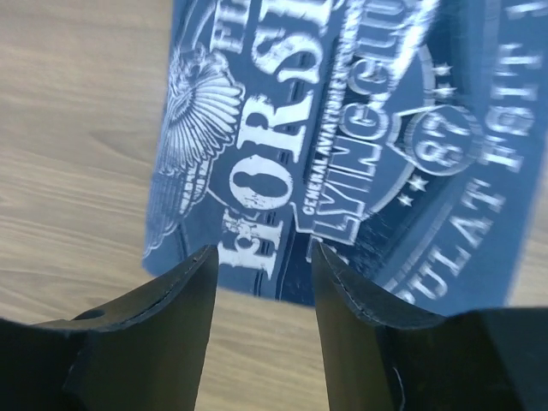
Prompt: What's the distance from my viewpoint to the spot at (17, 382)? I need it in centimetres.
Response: The spot at (17, 382) is at a depth of 4.0 cm.

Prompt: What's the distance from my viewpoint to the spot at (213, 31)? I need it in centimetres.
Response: The spot at (213, 31) is at a depth of 18.3 cm.

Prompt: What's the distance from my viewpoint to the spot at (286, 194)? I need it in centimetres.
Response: The spot at (286, 194) is at a depth of 20.2 cm.

